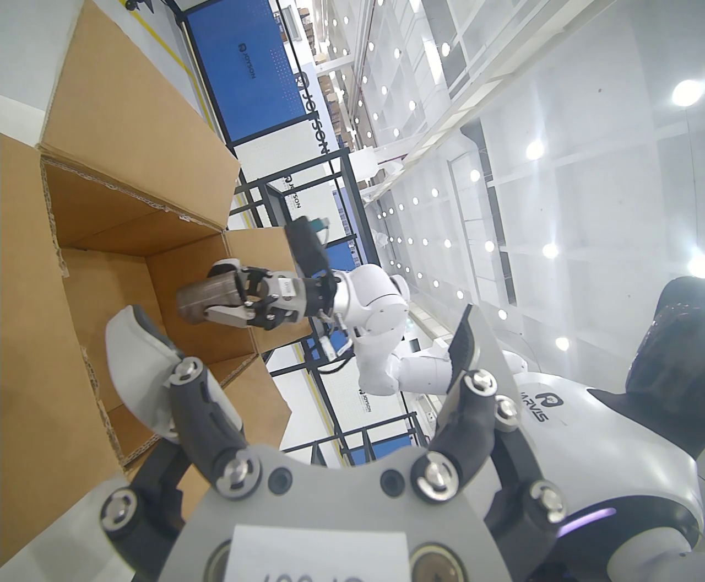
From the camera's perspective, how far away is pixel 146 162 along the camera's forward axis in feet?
0.82

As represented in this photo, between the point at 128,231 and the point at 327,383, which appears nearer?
the point at 128,231

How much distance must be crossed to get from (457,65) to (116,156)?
18.545 feet

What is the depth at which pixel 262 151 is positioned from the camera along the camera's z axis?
9.265 feet

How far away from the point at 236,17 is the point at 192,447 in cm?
391.2

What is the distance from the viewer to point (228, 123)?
2.75m

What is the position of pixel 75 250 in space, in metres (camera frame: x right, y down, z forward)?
(-0.344, -0.060, 0.327)

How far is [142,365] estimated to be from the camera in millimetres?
84

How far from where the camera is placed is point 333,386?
3.45 meters

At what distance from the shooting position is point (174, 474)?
77 millimetres

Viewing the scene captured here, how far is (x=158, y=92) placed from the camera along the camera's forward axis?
0.791 feet

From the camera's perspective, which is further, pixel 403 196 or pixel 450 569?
pixel 403 196

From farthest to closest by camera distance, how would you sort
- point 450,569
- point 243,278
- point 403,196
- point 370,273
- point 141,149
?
point 403,196 > point 370,273 > point 243,278 > point 141,149 > point 450,569

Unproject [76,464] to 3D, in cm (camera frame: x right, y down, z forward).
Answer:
(-14.6, 9.5, 13.4)

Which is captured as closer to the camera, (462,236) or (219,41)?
(219,41)

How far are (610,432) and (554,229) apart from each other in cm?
485.6

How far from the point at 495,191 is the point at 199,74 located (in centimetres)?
484.7

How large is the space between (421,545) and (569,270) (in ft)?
17.24

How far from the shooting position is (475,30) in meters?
3.51

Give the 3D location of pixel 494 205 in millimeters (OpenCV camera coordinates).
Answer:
(2930, -1679, 4805)

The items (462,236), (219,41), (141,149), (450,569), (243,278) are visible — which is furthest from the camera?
(462,236)

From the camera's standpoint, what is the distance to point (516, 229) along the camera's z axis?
14.683 ft

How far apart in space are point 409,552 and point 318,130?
3.30 metres
